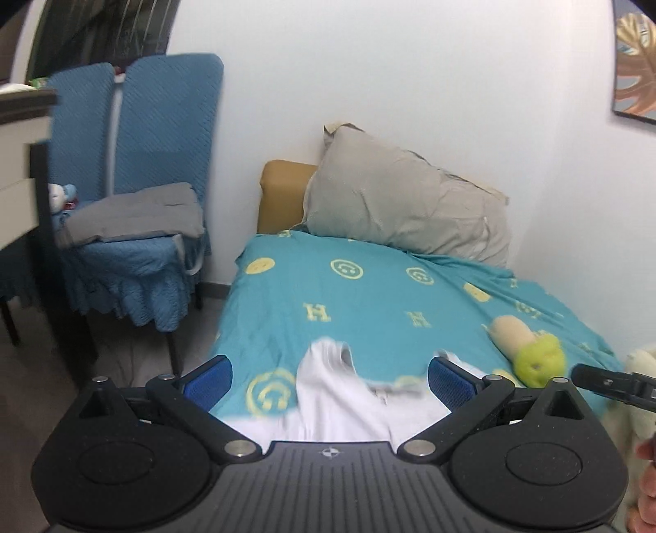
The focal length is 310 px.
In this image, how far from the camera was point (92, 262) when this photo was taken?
1.787ft

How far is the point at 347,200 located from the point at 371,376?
523 mm

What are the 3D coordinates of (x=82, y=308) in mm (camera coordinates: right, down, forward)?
(-654, 60, 598)

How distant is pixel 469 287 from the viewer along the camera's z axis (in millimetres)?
763

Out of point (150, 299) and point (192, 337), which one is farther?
point (192, 337)

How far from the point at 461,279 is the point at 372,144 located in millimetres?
460

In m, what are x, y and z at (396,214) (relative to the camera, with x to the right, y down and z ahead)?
(0.178, -0.196, 0.812)

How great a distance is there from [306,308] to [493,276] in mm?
613

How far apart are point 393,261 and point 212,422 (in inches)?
29.26

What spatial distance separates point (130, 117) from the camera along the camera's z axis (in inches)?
28.13

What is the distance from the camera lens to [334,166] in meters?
0.803

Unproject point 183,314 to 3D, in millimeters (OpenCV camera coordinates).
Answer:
(-388, 76, 730)

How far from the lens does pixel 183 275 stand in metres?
0.690

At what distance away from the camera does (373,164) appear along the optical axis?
31.43 inches

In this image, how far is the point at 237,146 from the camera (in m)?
0.881

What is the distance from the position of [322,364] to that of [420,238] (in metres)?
0.595

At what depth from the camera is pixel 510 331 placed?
1.751 ft

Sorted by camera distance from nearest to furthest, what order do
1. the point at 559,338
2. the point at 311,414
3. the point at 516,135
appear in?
the point at 311,414, the point at 559,338, the point at 516,135

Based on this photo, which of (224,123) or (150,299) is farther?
(224,123)

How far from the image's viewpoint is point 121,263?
1.862 ft

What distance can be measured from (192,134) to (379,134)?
0.603 metres

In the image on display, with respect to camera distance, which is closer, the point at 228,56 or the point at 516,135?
the point at 228,56

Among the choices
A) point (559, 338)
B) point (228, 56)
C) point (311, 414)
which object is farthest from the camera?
point (228, 56)
